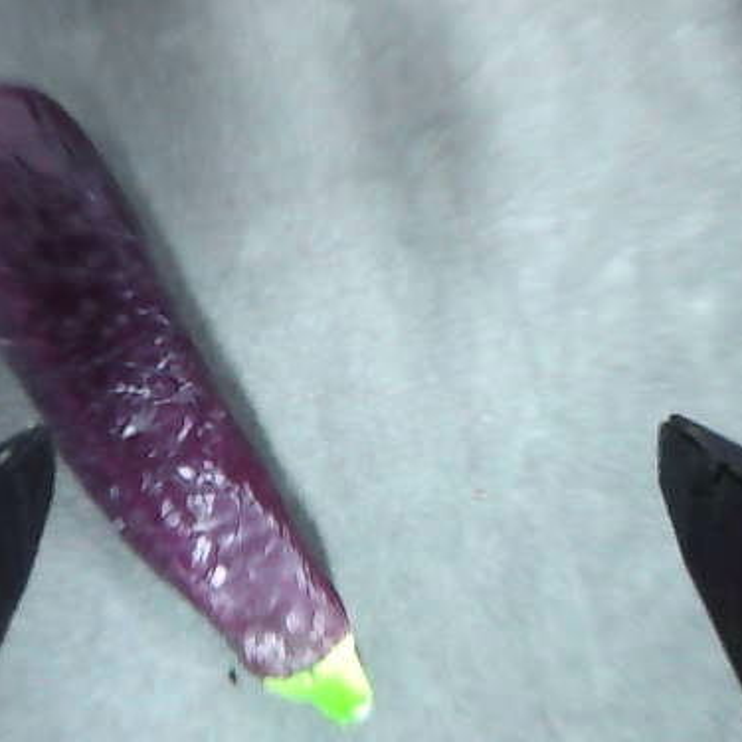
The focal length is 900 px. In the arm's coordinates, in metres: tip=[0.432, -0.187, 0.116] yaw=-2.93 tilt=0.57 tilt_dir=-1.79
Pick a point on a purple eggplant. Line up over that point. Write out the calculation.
Purple eggplant: pixel (38, 236)
Where the gripper would land: (258, 431)
Offset right in the image ≈ -0.052 m
Offset up in the image ≈ 0.042 m
Image right, in the arm's axes = (cos(yaw), sin(yaw)) = (cos(-2.93), sin(-2.93)) = (-0.978, -0.210)
Image up, in the arm's axes = (-sin(yaw), cos(yaw)) = (0.210, -0.978)
Move = offset right × image right + offset up × image up = -0.052 × (-0.978, -0.210) + 0.042 × (0.210, -0.978) = (0.060, -0.030) m
Goal = tip + move = (0.432, -0.187) + (0.060, -0.030) = (0.492, -0.217) m
Distance to move = √(0.060² + (-0.030)²) = 0.067 m
Lined up already (within 0.02 m)? 0.067 ≥ 0.02, so no
